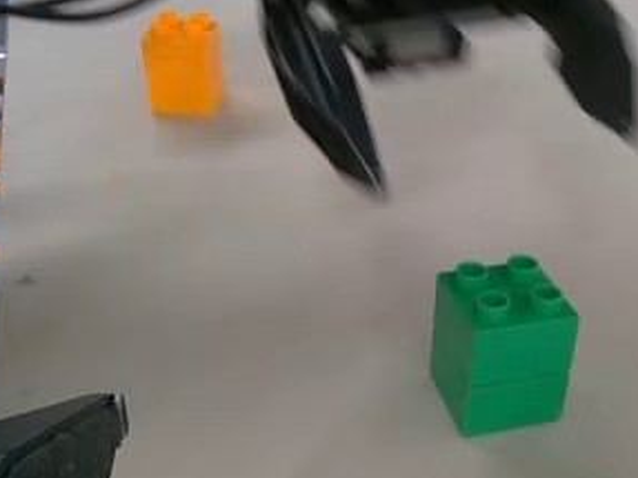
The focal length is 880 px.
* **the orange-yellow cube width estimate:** 3.7 cm
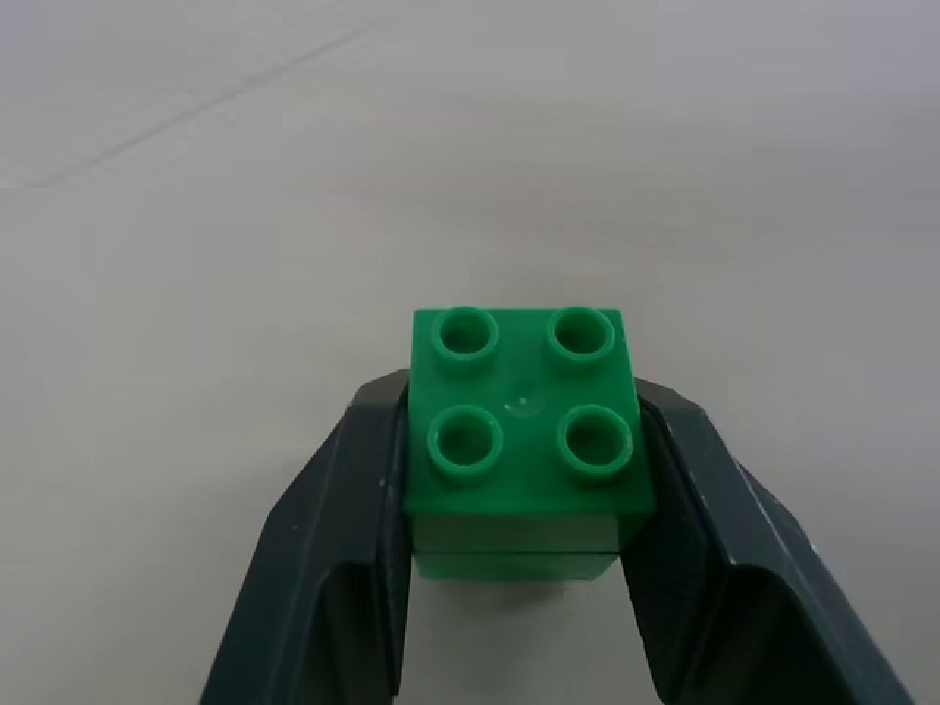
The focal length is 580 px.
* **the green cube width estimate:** 3.0 cm
